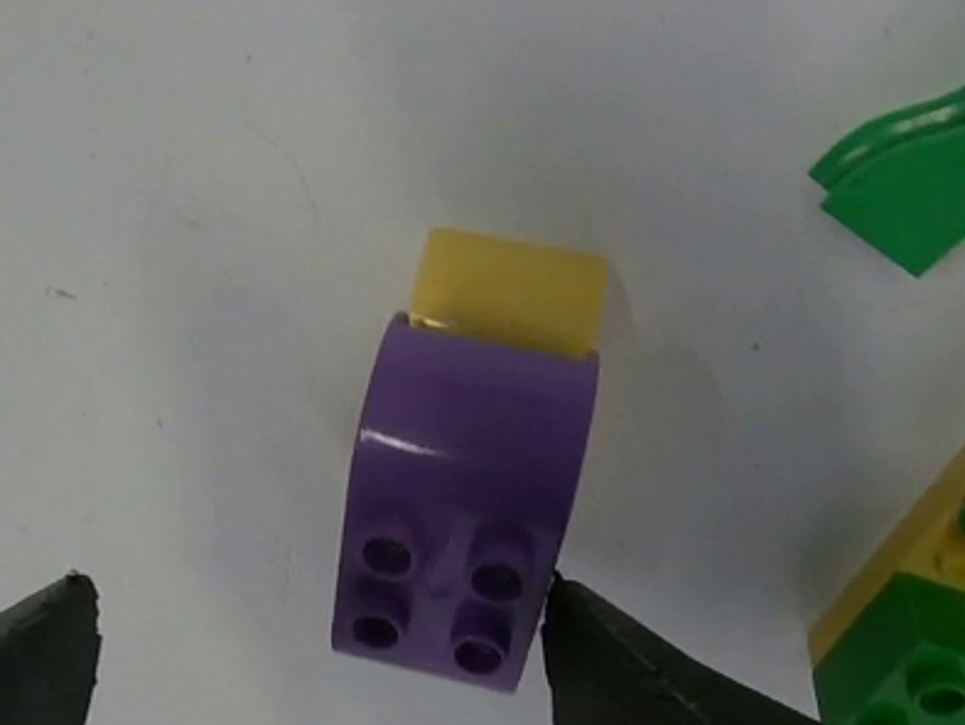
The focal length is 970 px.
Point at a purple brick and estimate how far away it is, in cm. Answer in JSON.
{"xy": [470, 448], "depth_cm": 13.5}
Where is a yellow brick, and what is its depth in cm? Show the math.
Pixel: (492, 288)
Edge pixels: (418, 274), (601, 310)
Apparent size = sqrt((601 - 418)^2 + (310 - 274)^2) = 187 px
Physical size: about 3.3 cm
Depth = focal length * physical size / apparent size = 970 * 3.3 / 187 = 17.1 cm
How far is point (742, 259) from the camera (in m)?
0.162
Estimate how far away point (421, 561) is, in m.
0.142
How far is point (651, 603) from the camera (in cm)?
21.2
